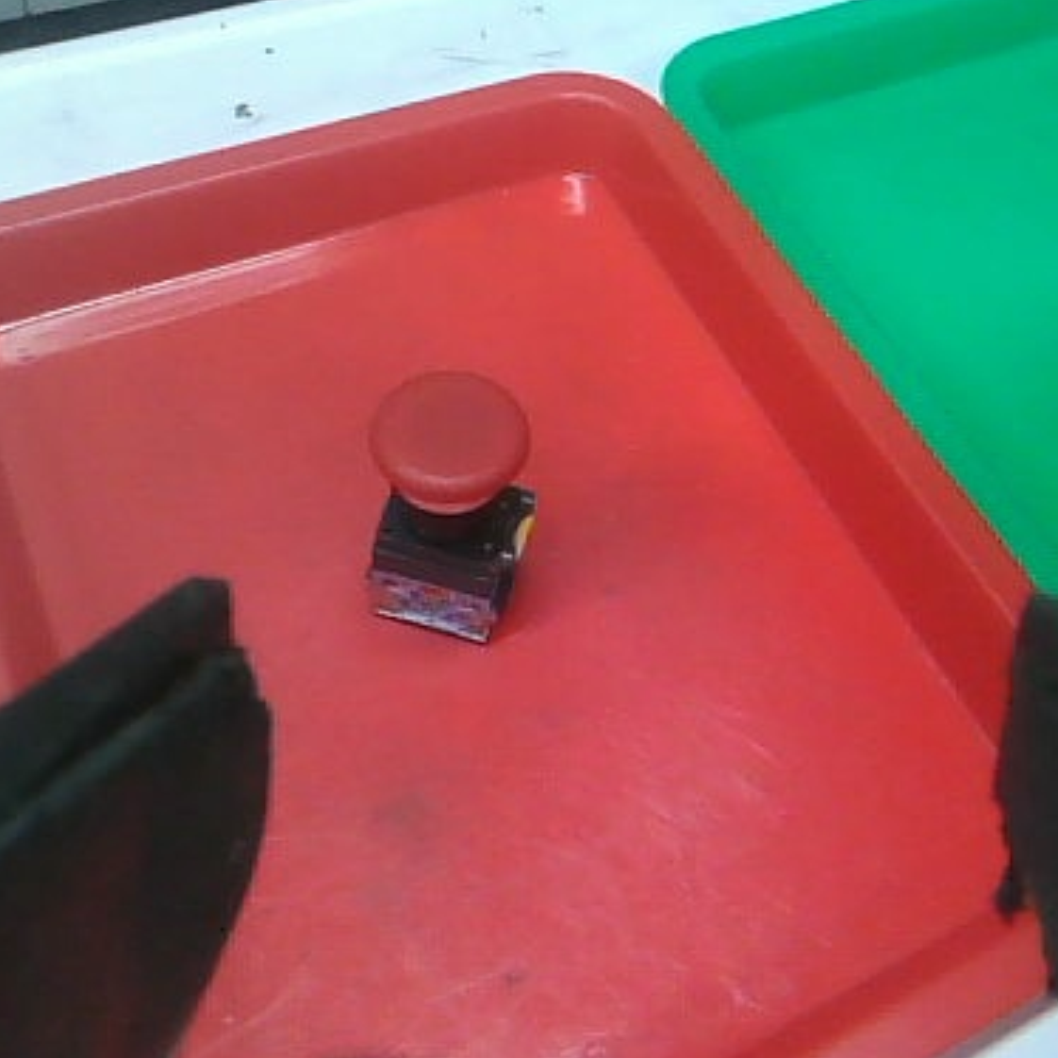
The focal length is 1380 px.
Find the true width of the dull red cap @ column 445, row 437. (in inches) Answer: about 1.4in
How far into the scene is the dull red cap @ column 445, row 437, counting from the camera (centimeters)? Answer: about 33.1cm
